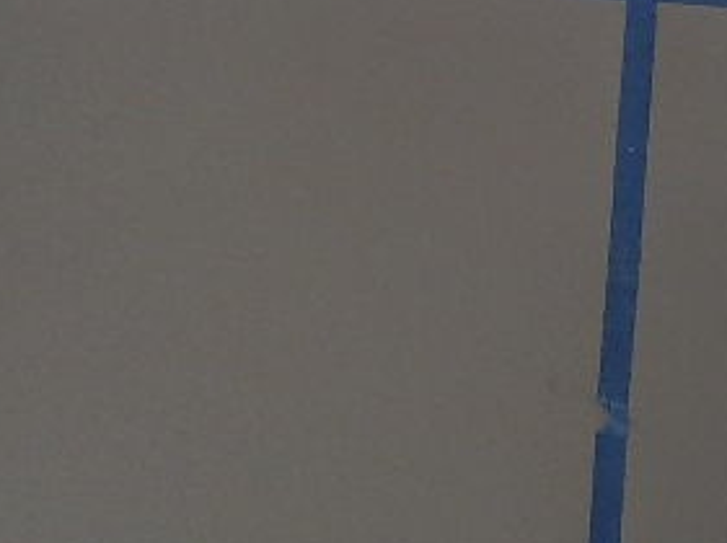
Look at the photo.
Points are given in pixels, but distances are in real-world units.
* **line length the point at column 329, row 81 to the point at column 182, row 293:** 8.0 cm
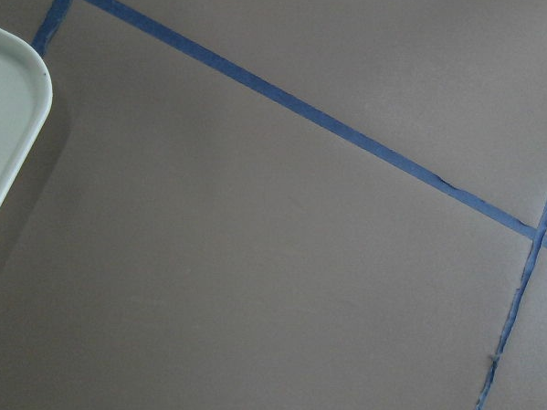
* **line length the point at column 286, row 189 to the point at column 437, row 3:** 19.6 cm
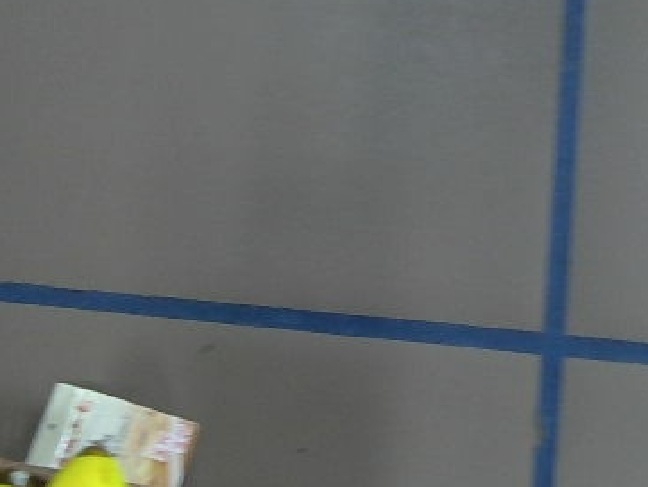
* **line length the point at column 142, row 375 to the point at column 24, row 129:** 13.8 cm
